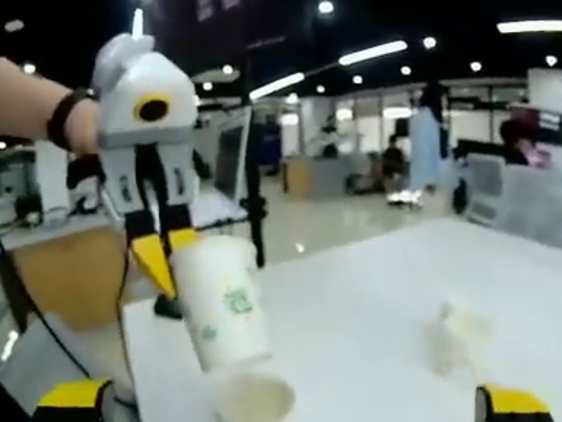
the white paper cup near [215, 269] span ... 0.086 m.
width of the white paper cup near [215, 269] in scene ... 0.053 m.
depth at the white paper cup near [215, 269] ... 0.201 m.
